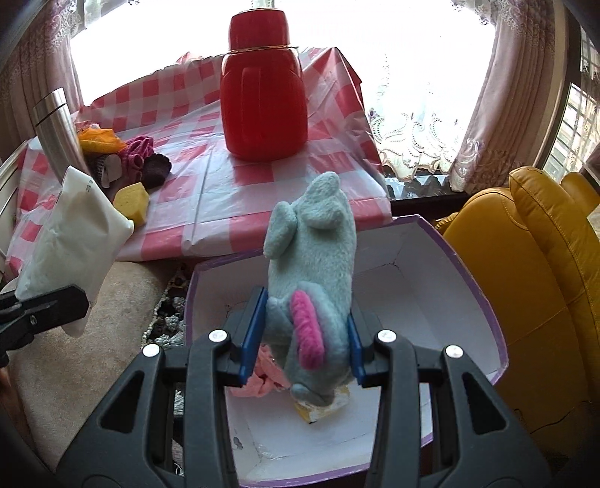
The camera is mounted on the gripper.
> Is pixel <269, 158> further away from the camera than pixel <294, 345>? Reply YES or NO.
YES
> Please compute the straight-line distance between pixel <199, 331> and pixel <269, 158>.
About 24.5 cm
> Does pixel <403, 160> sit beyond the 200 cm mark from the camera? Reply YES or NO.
NO
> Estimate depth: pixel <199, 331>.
About 20.0 cm
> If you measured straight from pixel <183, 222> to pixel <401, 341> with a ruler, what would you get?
About 25.1 cm
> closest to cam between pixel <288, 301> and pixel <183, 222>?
Pixel <288, 301>
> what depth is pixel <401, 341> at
About 7.3 cm
